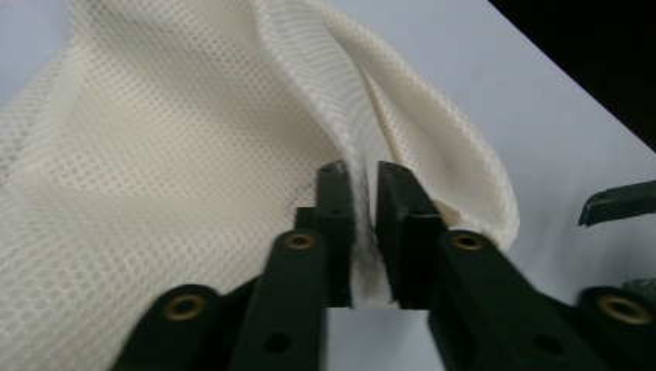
<question>How far back from the lens is the cloth located at x=155, y=139? Answer in millimeters. Write numbers in words. (Use "null" if it's out of view.)</question>
<answer>one hundred seventy-five millimetres</answer>
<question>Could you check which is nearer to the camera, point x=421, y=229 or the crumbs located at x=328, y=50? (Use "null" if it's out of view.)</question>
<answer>null</answer>
<question>Please determine how far apart point x=300, y=180 and point x=639, y=141 are. Answer in millimeters. Write numbers in words.</question>
<answer>three hundred seventy-two millimetres</answer>
<question>Looking at this photo, is point x=567, y=238 or point x=82, y=34 farther from where the picture was taken?</question>
<answer>point x=567, y=238</answer>
